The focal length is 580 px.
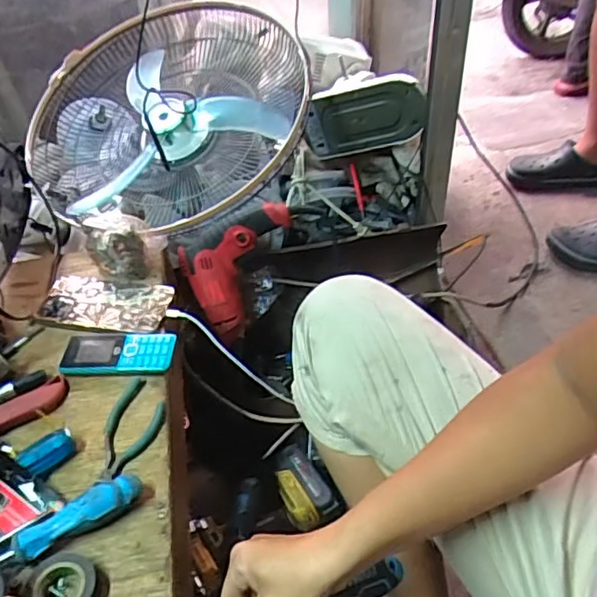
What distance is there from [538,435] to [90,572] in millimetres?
373

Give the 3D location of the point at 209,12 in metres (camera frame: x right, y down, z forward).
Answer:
(-0.144, -0.464, 0.947)

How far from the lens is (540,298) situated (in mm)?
1160

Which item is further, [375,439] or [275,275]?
[275,275]

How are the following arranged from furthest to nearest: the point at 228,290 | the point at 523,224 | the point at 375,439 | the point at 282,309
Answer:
the point at 523,224, the point at 282,309, the point at 228,290, the point at 375,439

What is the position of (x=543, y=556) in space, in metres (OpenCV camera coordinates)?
(0.193, 0.203, 0.458)

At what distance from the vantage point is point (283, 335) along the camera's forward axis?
99.7 centimetres

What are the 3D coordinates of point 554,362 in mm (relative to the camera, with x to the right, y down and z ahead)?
(192, 48, 439)

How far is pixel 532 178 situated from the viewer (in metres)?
1.417

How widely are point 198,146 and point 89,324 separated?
0.340m

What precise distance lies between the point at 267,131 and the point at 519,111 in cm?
128.3

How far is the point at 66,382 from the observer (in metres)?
0.644

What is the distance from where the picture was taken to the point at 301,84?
93.9 cm

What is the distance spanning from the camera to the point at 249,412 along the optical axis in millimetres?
822

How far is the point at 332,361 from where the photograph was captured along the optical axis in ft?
1.752

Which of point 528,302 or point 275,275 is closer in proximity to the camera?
point 275,275

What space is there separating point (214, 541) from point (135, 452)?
279 millimetres

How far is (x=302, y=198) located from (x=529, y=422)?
0.598 m

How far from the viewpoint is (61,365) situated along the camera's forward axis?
65.1 centimetres

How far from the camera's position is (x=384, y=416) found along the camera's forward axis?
51.3cm

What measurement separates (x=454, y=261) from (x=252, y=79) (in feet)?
1.593

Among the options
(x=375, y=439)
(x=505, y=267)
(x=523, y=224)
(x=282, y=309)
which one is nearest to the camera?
(x=375, y=439)

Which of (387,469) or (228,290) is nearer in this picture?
(387,469)
